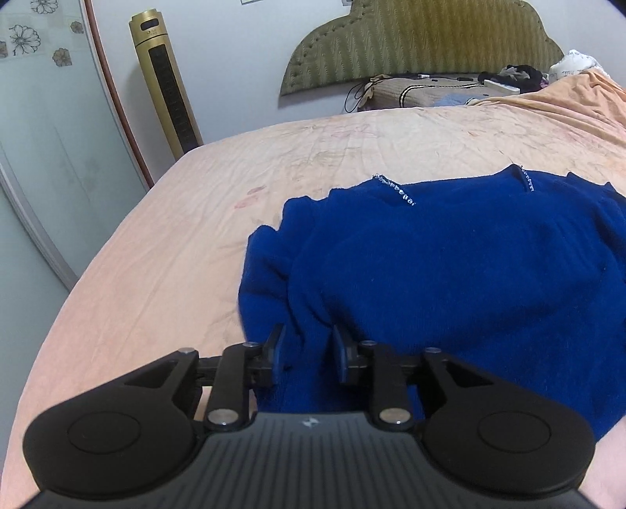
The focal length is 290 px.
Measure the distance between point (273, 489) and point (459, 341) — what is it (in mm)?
132

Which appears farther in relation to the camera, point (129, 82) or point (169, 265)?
point (129, 82)

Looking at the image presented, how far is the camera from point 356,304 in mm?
159

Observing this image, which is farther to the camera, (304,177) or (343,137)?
(343,137)

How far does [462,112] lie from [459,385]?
603 millimetres

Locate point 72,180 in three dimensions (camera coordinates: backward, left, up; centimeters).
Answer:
(-67.5, 77.8, 25.0)

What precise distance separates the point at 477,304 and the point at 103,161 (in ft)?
3.930

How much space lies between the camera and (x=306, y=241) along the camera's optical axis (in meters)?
0.217

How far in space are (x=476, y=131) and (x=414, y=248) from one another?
36.4 centimetres

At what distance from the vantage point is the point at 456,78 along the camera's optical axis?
1.136m

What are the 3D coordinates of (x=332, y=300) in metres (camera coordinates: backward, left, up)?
(-0.165, -0.011, -0.024)

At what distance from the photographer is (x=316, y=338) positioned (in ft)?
0.512

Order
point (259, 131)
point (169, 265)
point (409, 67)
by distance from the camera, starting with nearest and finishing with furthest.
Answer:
point (169, 265), point (259, 131), point (409, 67)

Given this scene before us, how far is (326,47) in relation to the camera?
106.5cm

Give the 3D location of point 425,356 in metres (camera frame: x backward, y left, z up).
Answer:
(-0.091, -0.038, -0.034)

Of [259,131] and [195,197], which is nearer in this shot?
[195,197]

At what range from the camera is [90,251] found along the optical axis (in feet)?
2.428

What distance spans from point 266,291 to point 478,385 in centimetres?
15.0

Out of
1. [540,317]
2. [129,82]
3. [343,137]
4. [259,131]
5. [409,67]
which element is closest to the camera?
[540,317]

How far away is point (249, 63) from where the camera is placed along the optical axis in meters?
1.098

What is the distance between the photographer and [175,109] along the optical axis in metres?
1.058

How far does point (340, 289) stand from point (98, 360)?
21.3cm

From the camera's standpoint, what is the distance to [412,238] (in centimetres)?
19.6
